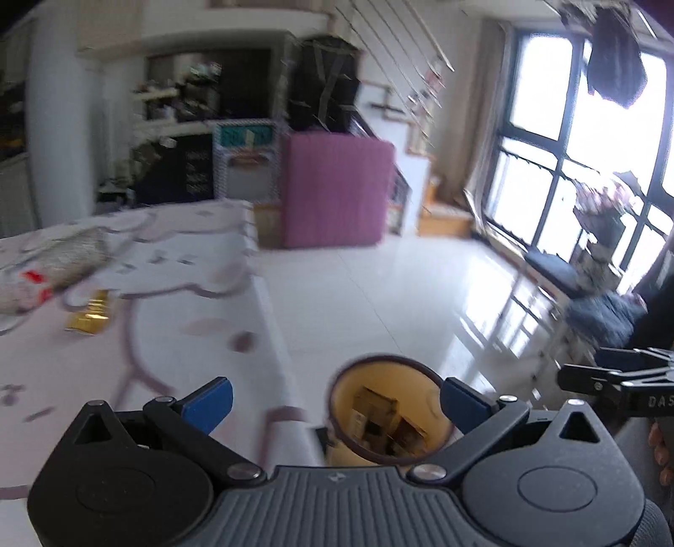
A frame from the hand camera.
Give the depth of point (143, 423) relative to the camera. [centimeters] About 8.1cm.
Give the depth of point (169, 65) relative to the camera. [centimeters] About 151.9cm.
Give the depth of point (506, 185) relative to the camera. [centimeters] About 240.8cm.
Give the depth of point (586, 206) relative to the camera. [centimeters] About 117.6cm.
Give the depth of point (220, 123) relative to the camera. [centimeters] About 161.5cm.
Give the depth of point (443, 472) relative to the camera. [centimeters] About 6.1cm.
